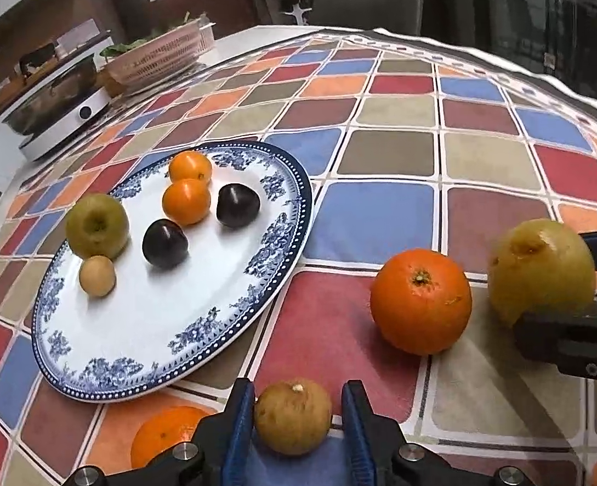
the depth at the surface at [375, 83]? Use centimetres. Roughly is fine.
About 34 centimetres

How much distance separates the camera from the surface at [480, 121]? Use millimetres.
About 249 millimetres

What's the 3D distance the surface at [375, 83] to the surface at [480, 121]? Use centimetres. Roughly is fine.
About 13 centimetres

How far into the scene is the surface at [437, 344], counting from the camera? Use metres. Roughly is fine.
About 0.11 metres

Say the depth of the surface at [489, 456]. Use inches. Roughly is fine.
About 4 inches

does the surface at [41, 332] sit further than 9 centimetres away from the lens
Yep

